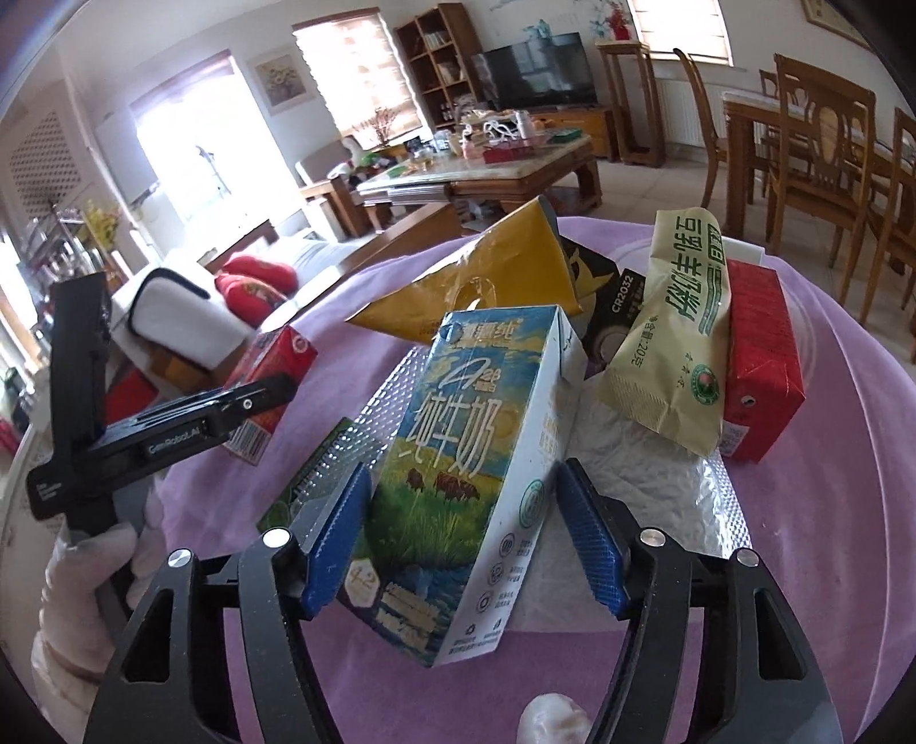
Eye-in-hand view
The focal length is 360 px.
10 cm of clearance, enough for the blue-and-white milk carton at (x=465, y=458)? yes
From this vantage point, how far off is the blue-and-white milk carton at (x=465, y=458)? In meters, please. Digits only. 0.100
